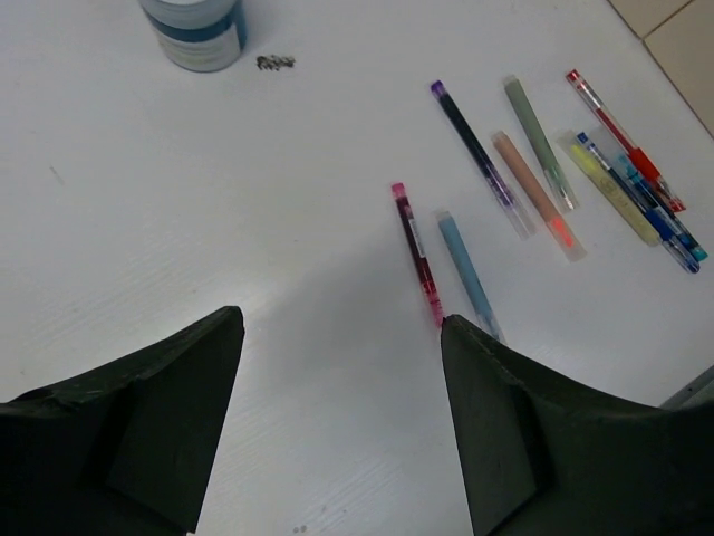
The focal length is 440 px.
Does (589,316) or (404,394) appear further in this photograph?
(589,316)

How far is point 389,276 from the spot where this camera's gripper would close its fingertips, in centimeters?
17.8

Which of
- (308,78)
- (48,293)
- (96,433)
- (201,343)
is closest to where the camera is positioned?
(96,433)

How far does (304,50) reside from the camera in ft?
1.091

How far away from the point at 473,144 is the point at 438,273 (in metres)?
0.104

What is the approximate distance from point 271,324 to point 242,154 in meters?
0.125

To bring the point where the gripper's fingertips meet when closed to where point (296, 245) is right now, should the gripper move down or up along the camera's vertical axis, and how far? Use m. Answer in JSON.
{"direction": "up", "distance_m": 0.036}

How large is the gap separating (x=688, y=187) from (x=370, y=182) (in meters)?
0.276

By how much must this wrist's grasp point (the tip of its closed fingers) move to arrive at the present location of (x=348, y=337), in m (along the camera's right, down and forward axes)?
(0.000, 0.031, 0.167)

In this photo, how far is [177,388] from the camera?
99 mm

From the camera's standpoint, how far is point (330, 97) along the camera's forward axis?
0.332 metres

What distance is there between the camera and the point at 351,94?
0.334 m

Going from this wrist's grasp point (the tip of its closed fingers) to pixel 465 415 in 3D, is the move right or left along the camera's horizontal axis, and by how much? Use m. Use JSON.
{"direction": "right", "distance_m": 0.034}

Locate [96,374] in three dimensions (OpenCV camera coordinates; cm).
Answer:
(-5.3, 2.1, 8.9)

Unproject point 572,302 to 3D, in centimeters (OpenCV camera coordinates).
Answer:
(17.0, 2.4, 34.4)

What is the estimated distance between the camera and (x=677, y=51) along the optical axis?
0.357m

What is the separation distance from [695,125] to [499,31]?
0.192 metres

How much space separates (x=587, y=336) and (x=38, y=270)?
40.2cm

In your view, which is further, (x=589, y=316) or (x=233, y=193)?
(x=589, y=316)

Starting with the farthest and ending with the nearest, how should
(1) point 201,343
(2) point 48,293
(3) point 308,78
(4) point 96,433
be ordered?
1. (3) point 308,78
2. (2) point 48,293
3. (1) point 201,343
4. (4) point 96,433

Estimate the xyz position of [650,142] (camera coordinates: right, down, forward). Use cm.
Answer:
(25.0, -11.0, 36.9)

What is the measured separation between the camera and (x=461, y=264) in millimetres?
328

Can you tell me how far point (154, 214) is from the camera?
305mm

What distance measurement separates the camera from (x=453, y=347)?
0.129 m

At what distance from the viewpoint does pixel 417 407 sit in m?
0.319

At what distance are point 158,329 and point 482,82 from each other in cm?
31.0

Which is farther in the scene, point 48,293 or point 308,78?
point 308,78
